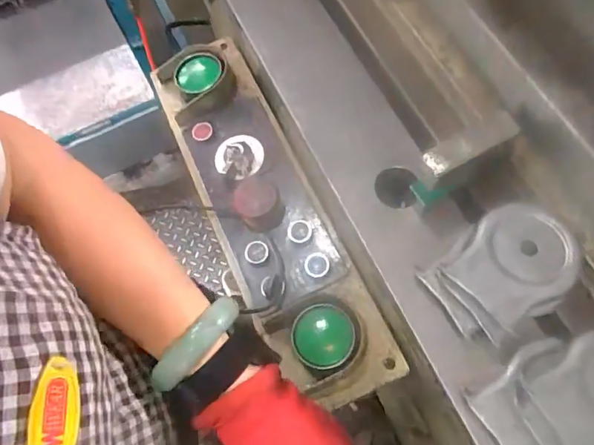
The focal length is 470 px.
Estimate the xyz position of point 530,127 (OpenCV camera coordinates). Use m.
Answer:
(0.237, -0.097, 0.476)

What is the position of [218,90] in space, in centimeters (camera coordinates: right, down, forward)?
(-11.1, -18.8, 66.6)

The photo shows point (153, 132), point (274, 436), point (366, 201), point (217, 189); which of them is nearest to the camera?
point (274, 436)

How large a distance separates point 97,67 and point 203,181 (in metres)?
0.719

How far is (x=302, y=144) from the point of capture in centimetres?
58.5

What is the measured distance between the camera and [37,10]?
3.917 ft

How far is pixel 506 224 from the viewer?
468mm

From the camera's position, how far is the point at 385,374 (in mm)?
531

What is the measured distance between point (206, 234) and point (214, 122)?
0.172 metres

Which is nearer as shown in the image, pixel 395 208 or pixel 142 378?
pixel 142 378

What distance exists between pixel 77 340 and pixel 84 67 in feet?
3.745

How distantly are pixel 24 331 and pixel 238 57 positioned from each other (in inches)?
22.47

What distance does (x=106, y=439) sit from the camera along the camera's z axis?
224 mm

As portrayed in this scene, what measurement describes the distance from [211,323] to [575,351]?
12.90 inches

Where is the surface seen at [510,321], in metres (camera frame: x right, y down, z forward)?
(0.194, 0.090, 0.427)

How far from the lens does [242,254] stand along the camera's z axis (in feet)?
1.947

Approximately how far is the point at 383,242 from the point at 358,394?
0.573 feet

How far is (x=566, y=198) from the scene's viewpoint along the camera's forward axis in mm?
467

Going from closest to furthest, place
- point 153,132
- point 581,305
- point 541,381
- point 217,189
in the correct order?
1. point 541,381
2. point 581,305
3. point 217,189
4. point 153,132

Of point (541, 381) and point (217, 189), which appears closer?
point (541, 381)

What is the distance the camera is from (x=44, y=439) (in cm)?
19.0

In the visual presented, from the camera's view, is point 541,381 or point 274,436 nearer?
point 274,436

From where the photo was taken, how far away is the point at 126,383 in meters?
0.292
